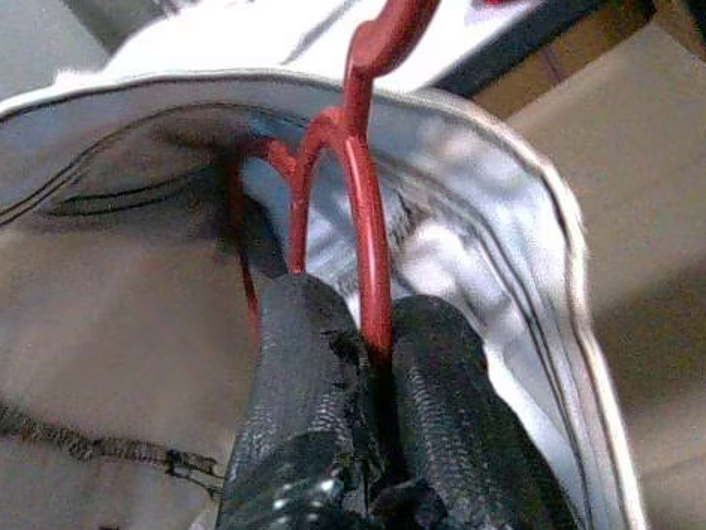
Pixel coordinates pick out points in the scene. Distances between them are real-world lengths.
How far is the spot at pixel (x=159, y=442) to the spot at pixel (x=237, y=195)?
Just about 106 millimetres.
Seen from the camera, which is farther off, the spot at pixel (x=94, y=141) or the spot at pixel (x=250, y=467)?
the spot at pixel (x=94, y=141)
What's the depth of the spot at pixel (x=283, y=421) in this frame?
63 millimetres.
Which lies at a shorter distance from the camera: the spot at pixel (x=163, y=198) or the spot at pixel (x=159, y=442)?
The spot at pixel (x=163, y=198) is closer to the camera.
Let me know the depth of the spot at pixel (x=163, y=135).
175 millimetres from the camera.
Work out how far the spot at pixel (x=237, y=195) is from the camera's viewpoint.
I'd say 216 millimetres.
The spot at pixel (x=163, y=135) to the spot at pixel (x=250, y=467), how far?
About 137 millimetres, straight-line.
